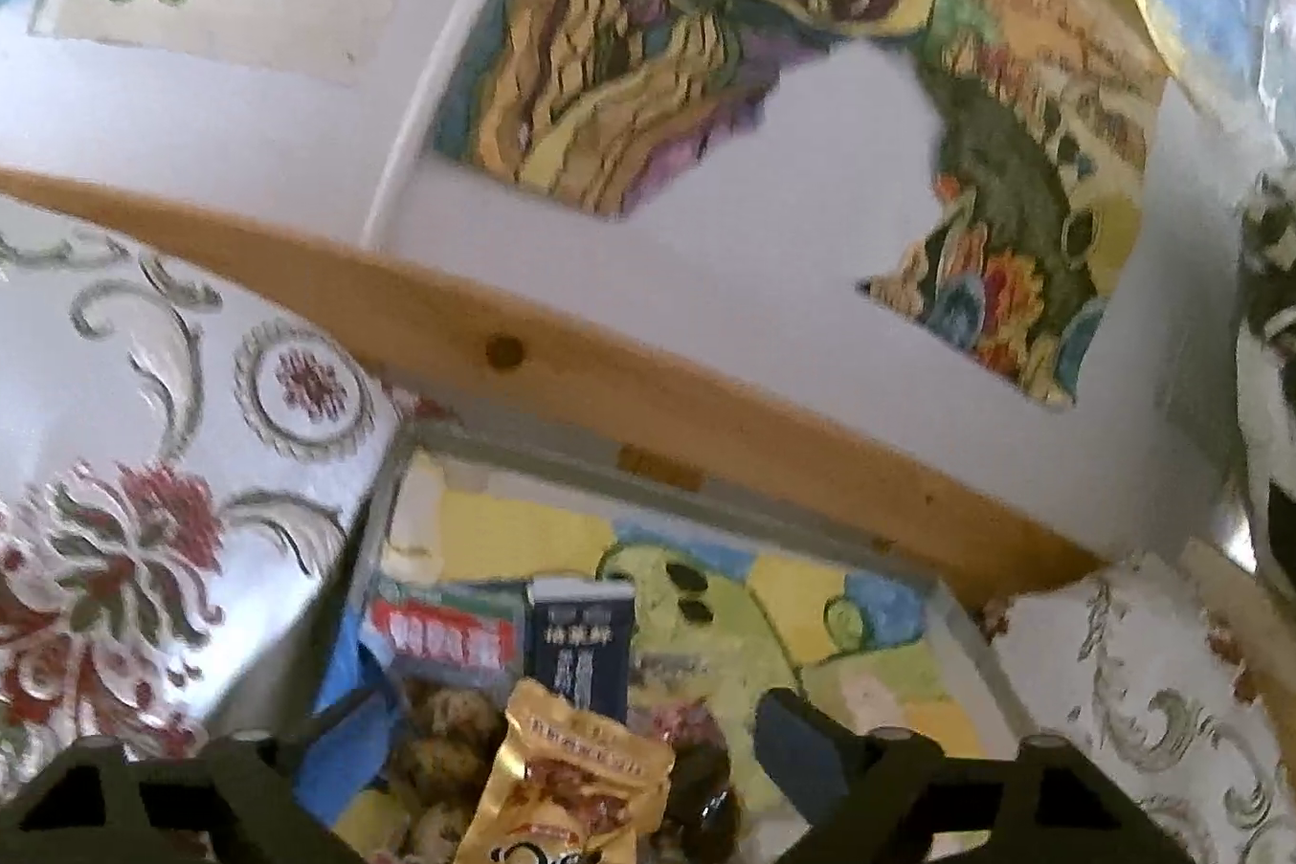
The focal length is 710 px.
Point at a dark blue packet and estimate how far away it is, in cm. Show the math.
Position in the image: (581, 648)
Edge pixels: (523, 646), (631, 652)
Apparent size = √((631 - 523)² + (652 - 646)²) = 108 px
Physical size ≈ 4.5 cm
Depth = focal length × physical size / apparent size = 710 × 4.5 / 108 = 29.6 cm
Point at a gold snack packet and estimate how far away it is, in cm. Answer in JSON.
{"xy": [567, 806], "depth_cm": 20.4}
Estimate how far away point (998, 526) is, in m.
0.439
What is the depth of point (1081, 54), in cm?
36.3
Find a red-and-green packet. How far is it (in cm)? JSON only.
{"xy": [445, 633], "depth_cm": 26.8}
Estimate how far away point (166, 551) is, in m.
0.193
